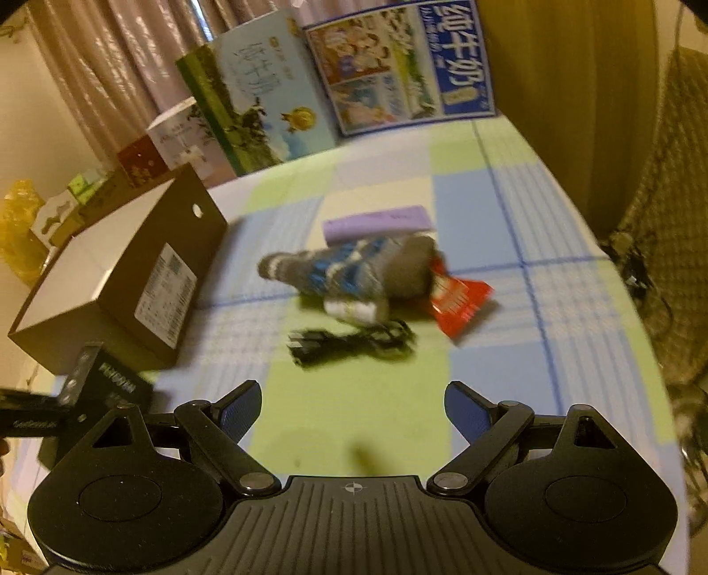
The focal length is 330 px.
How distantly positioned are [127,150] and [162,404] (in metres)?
0.56

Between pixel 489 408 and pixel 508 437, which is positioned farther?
pixel 489 408

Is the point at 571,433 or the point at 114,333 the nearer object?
the point at 571,433

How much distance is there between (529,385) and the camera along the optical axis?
0.651ft

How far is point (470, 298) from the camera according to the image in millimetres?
234

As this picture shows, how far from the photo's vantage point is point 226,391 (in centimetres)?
27.2

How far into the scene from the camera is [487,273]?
271 mm

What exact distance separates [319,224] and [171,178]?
23.1 centimetres

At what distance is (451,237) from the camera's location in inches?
12.22

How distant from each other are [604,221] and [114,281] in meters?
1.02

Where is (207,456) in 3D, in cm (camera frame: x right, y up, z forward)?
(-3.3, -3.4, 6.3)

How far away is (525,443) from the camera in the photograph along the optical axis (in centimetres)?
7.8

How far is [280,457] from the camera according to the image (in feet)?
0.72

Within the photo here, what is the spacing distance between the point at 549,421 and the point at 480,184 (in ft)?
1.11

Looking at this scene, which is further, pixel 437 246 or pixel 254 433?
pixel 437 246

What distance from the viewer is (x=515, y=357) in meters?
0.21

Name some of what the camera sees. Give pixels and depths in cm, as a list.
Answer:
- sock [354, 270]: 24.8 cm

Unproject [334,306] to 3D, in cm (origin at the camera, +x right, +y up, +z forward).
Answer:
(-1.6, -0.1, 26.9)
